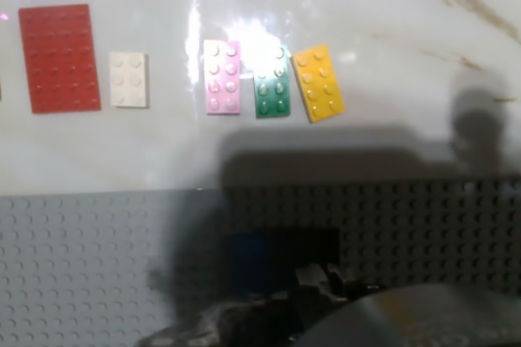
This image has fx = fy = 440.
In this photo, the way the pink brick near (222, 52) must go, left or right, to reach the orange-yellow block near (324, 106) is right.
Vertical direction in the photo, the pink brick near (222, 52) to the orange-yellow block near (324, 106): down.
